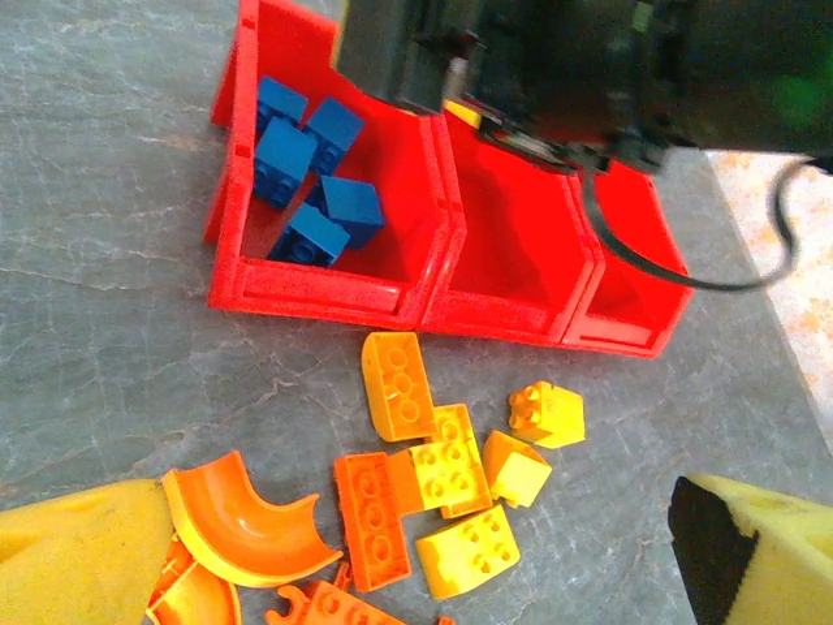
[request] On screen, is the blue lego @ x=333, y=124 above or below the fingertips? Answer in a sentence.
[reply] In the picture, the blue lego @ x=333, y=124 is above the fingertips.
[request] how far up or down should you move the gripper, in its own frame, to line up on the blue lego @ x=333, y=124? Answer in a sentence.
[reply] The gripper's vertical error to the blue lego @ x=333, y=124, expressed in its own frame, is 3.8 cm up.
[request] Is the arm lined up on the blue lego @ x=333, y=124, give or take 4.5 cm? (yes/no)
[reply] No.
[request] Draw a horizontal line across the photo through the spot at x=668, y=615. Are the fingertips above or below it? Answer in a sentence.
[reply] The fingertips appear above the spot at x=668, y=615 in the photo.
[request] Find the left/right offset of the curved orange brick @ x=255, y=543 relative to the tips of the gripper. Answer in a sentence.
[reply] The TCP must translate sideways to align with the curved orange brick @ x=255, y=543, by 7.2 cm left.
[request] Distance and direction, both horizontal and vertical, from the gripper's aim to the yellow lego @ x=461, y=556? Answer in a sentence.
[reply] Getting the TCP in line with the yellow lego @ x=461, y=556 takes 2.5 cm right and 16.5 cm down.
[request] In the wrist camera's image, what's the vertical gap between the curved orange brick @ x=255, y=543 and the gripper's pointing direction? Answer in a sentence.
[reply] The TCP, moving up or down in the tool frame to center on the curved orange brick @ x=255, y=543, needs to go 12.0 cm down.
